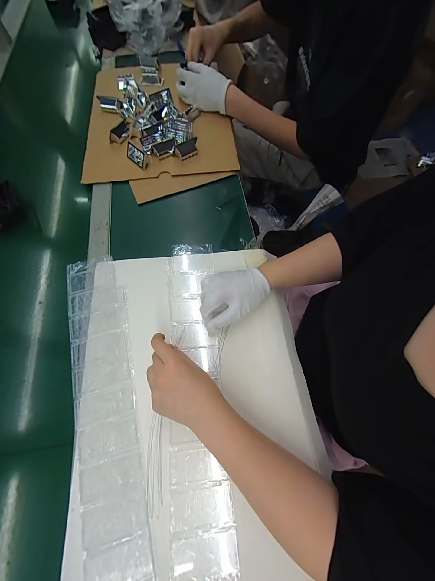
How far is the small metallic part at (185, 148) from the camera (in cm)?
53.0
